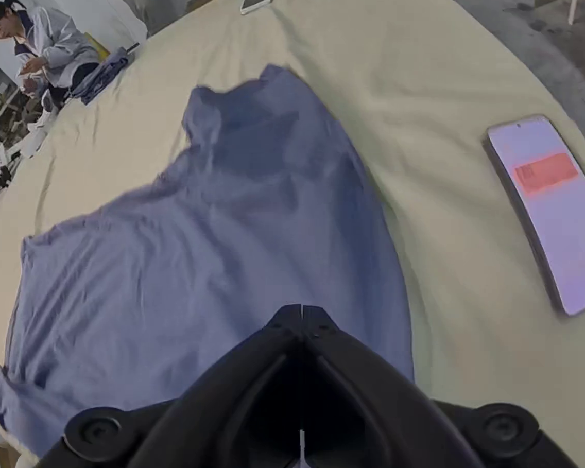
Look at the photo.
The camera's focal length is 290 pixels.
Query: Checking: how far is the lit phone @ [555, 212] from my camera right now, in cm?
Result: 16.3 cm.
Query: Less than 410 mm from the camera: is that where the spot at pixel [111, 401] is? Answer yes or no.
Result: Yes.
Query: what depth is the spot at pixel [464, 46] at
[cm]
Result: 25.9 cm.
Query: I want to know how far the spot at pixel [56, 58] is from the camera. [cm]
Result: 92.5 cm.
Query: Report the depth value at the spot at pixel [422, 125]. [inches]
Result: 9.6 in.
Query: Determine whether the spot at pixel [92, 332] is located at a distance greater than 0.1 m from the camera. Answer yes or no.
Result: Yes.
